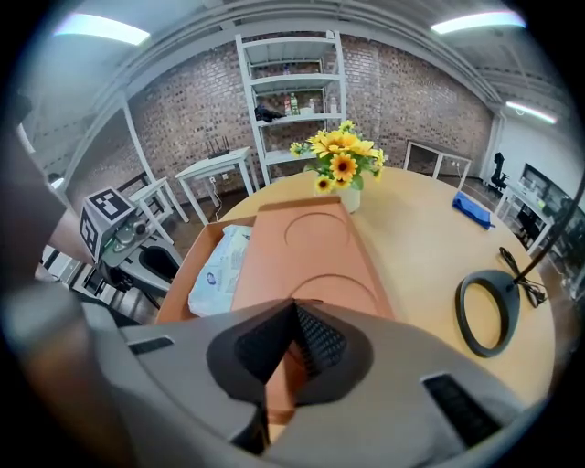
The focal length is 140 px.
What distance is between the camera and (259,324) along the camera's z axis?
0.068m

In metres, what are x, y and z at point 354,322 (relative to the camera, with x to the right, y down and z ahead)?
(0.034, 0.050, 0.067)

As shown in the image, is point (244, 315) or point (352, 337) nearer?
point (352, 337)

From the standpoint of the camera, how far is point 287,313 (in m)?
0.097

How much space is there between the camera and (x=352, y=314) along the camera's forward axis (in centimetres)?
7.6

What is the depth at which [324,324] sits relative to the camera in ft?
0.227

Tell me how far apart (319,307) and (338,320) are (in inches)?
0.91

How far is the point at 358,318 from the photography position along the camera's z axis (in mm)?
71

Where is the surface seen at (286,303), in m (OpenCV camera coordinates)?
(-0.005, 0.054, 0.100)

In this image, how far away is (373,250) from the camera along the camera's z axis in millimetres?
224

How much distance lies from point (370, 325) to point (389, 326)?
0.035 feet

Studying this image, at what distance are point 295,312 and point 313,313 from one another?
0.024m

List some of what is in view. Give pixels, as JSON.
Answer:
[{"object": "lid", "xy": [311, 248]}]

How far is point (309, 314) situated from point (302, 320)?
0.015 m

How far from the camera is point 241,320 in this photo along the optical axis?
0.069 m

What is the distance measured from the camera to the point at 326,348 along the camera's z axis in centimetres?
6.5
